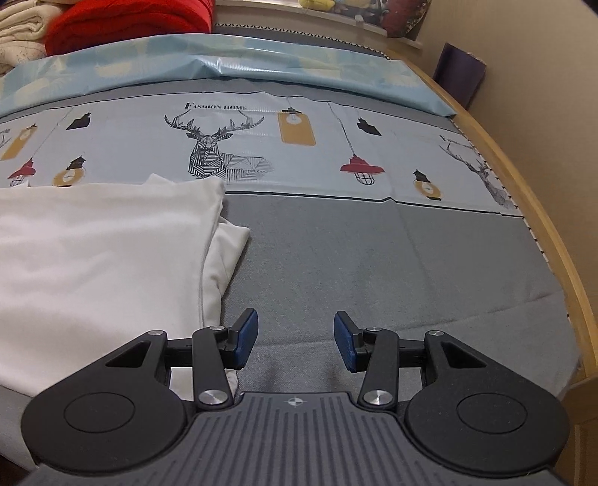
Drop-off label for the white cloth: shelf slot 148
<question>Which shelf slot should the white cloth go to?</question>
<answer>The white cloth should go to shelf slot 148.</answer>
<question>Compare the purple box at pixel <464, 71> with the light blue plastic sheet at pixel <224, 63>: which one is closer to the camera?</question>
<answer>The light blue plastic sheet</answer>
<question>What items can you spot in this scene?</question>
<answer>White cloth, printed grey cover, light blue sheet, red fabric, dark purple object, black gripper</answer>
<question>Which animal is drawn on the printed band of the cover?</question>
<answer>A deer with antlers</answer>
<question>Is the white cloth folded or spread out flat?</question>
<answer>The white cloth is folded.</answer>
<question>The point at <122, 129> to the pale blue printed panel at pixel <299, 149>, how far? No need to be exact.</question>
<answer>32 cm</answer>
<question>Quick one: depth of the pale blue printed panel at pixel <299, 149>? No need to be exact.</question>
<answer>44 cm</answer>
